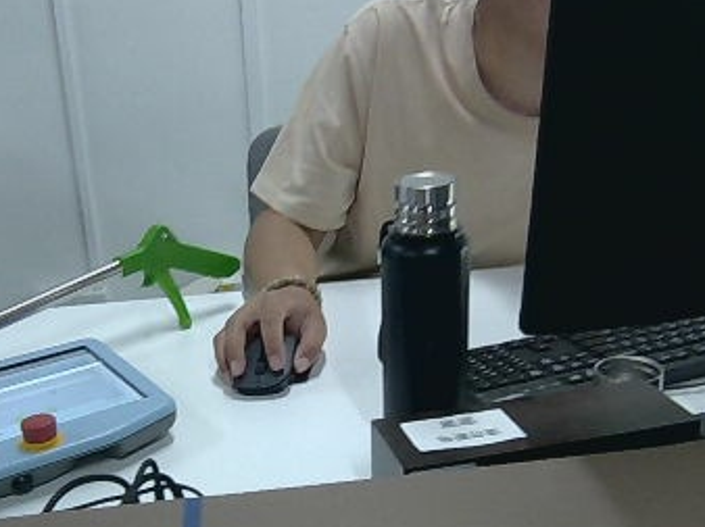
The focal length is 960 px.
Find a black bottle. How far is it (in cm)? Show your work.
Position in the image: (422, 246)
Edges: (382, 294), (466, 294)
Size in pixels = 466 − 382 = 84 px
True size ≈ 6.4 cm
Distance = focal length × true size ÷ size in pixels = 960 × 6.4 ÷ 84 = 73.1 cm
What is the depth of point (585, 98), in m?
0.61
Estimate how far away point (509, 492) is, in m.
0.55
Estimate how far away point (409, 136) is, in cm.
115.1
